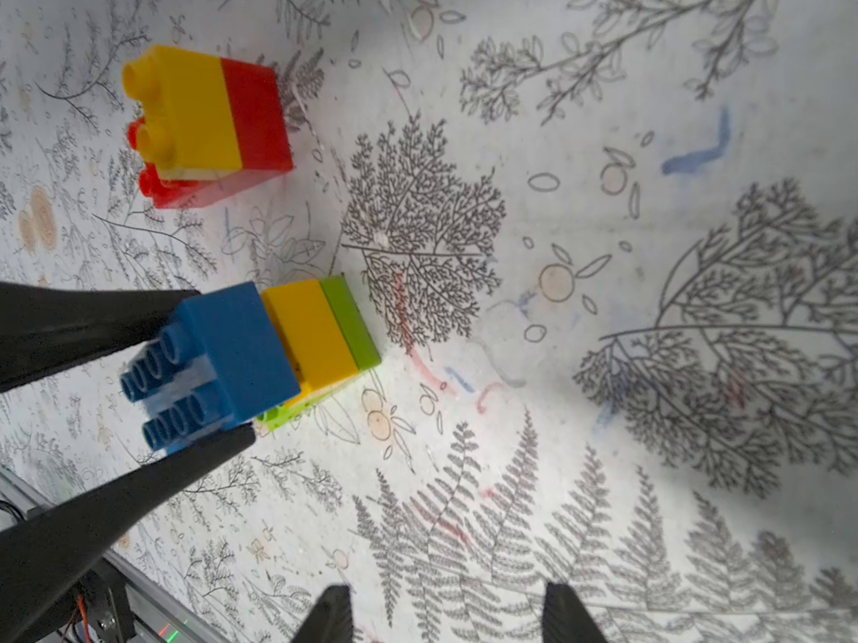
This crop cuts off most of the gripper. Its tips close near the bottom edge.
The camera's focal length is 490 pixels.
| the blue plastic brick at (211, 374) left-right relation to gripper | left |
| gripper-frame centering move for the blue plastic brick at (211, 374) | left by 5.9 centimeters and up by 2.4 centimeters |
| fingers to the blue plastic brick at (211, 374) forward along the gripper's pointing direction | 4.1 centimeters |
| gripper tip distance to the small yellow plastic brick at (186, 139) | 13.4 centimeters |
